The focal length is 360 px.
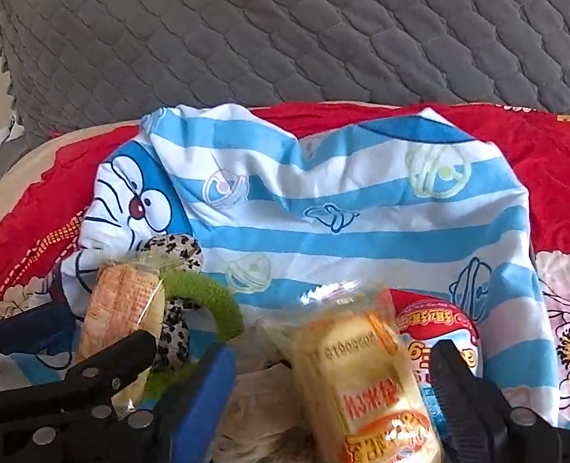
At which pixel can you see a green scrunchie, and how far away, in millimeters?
[216, 301], 192 millimeters

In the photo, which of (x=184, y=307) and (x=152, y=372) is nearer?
(x=152, y=372)

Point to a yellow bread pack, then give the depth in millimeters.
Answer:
(373, 417), 107 millimeters

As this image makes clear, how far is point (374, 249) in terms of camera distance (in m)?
0.230

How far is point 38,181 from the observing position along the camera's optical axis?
42.5cm

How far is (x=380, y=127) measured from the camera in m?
0.202

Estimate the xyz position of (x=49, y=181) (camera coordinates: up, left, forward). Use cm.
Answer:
(7.1, 31.6, 39.7)

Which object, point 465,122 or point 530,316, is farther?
point 465,122

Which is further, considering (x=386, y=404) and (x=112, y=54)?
(x=112, y=54)

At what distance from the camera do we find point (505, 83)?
0.374 m

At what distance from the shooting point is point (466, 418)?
7.0 centimetres

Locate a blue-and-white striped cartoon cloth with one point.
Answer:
(338,208)

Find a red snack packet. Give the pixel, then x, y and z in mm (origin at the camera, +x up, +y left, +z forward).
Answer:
(431, 319), at (-37, -62, 140)

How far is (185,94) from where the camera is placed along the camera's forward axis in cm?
50.4

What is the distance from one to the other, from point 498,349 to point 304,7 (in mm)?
434

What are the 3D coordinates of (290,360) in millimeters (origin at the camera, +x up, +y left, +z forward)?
(-53, -2, 139)

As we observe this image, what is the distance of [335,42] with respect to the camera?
16.16 inches

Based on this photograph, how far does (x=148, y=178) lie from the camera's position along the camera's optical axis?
26.1 centimetres

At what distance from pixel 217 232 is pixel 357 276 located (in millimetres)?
118

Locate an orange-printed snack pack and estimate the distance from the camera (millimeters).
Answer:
(118, 313), 163 millimeters

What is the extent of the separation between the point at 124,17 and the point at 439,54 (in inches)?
18.20

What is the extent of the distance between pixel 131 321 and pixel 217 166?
130mm
